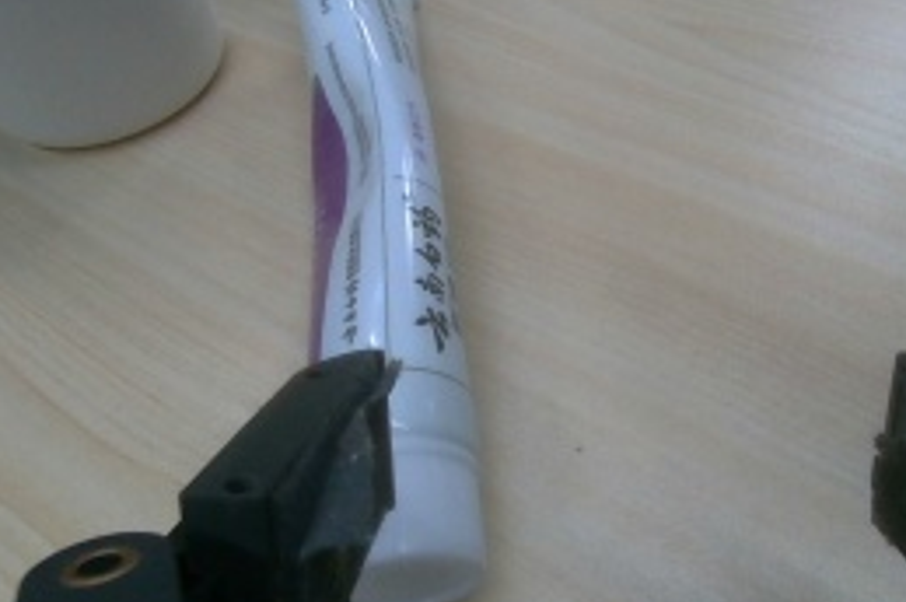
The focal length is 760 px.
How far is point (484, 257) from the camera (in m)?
0.177
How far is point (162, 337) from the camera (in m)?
0.172
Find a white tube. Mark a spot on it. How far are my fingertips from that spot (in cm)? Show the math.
Where the fingertips would meet: pixel (625, 390), depth ~ 11.2 cm
White tube: pixel (383, 278), depth ~ 13.4 cm
Forward = object depth - fingertip depth = 13.4 - 11.2 = 2.2 cm
Right of the fingertips ~ -4.1 cm
Down from the fingertips ~ -1.8 cm
Distance = sqrt(forward**2 + right**2 + down**2) = sqrt(2.2**2 + (-4.1)**2 + (-1.8)**2) = 5.0 cm
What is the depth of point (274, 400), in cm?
8.0
